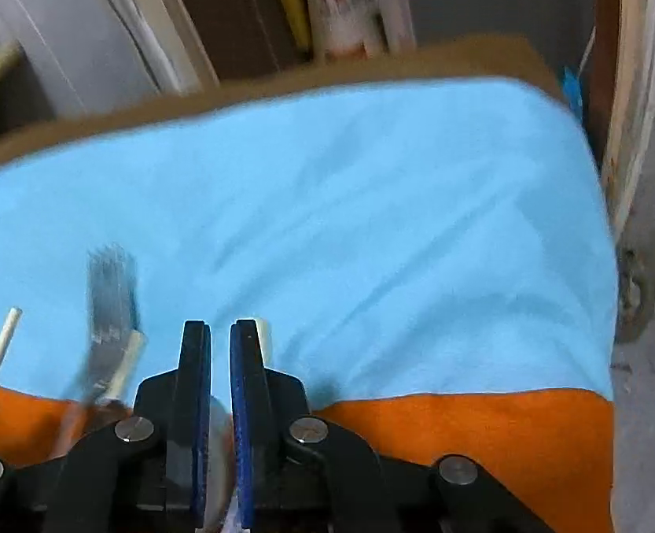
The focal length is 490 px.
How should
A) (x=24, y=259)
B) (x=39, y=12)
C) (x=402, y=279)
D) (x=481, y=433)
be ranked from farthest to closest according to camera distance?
(x=39, y=12), (x=24, y=259), (x=402, y=279), (x=481, y=433)

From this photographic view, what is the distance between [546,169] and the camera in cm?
19.0

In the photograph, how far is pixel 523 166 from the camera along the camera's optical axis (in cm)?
19.0

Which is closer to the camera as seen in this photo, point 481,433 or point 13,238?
point 481,433

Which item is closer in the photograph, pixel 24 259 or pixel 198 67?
pixel 24 259

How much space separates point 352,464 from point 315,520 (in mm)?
12

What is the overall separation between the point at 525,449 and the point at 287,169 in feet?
0.496

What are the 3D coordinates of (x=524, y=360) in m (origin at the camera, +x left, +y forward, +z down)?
(-0.070, 0.157, 0.034)

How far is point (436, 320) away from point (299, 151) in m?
0.099

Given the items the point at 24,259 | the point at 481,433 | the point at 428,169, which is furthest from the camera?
the point at 24,259

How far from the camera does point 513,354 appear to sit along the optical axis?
0.521 feet

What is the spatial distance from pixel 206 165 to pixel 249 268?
0.206 ft

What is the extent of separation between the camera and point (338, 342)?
0.173 meters

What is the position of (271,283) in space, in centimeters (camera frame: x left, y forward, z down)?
(2.2, 19.0, 0.6)

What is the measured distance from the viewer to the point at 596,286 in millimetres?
177

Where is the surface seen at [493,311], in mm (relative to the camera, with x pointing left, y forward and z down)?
(-60, 165, 17)

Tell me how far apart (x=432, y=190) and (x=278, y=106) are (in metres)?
0.089

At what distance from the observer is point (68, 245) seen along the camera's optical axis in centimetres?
22.1

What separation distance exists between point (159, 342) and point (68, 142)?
15.7cm

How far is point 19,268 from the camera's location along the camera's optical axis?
22.0 centimetres

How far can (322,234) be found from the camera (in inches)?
7.67

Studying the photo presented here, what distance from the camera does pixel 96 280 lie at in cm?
20.8

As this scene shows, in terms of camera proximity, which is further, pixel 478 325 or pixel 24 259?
pixel 24 259
